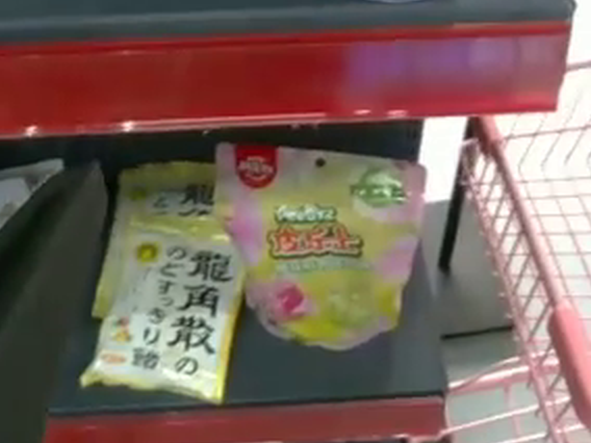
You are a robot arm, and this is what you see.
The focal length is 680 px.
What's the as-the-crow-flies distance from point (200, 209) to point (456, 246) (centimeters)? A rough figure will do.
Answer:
69 cm
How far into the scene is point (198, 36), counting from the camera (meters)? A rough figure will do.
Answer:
0.28 m
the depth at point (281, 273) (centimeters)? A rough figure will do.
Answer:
59 cm
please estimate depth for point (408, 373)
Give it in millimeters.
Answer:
632 mm
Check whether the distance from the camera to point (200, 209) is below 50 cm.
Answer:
nope
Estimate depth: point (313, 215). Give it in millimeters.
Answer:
553 mm
